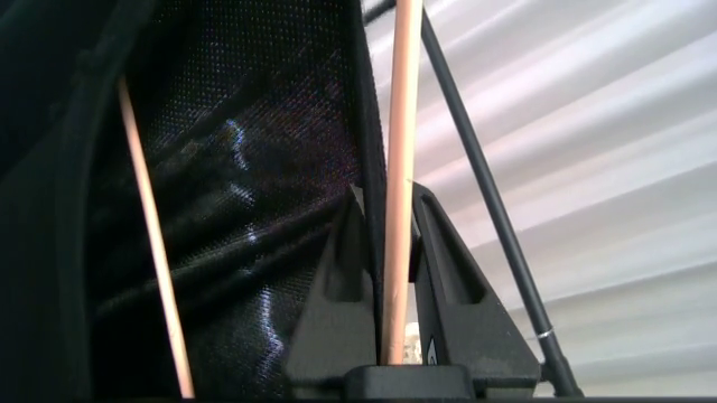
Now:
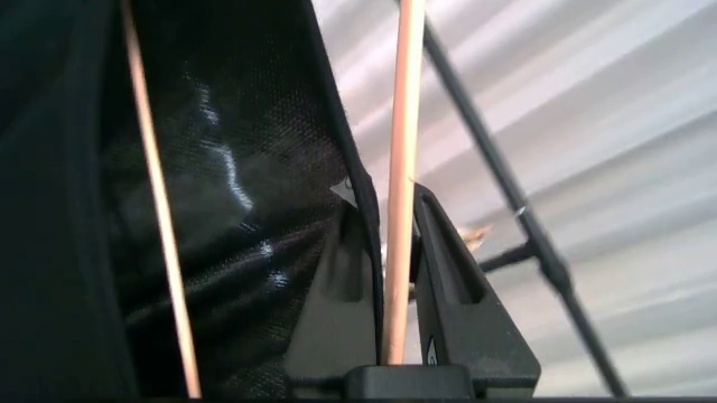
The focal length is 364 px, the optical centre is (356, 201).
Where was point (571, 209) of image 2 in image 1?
[585, 325]
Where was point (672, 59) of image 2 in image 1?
[699, 196]
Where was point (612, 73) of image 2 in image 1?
[638, 197]
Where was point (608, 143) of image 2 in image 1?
[629, 265]
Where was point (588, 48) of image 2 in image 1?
[616, 170]
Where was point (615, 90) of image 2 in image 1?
[640, 214]
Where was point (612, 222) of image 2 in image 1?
[627, 346]
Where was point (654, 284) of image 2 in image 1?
out of view
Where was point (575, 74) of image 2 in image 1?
[601, 191]
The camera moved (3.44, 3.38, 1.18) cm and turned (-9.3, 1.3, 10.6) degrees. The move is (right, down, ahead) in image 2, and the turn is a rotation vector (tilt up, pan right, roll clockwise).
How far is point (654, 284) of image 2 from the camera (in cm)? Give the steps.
Same point in image 1: out of view, so can't triangulate
Depth ≈ 94.1 cm
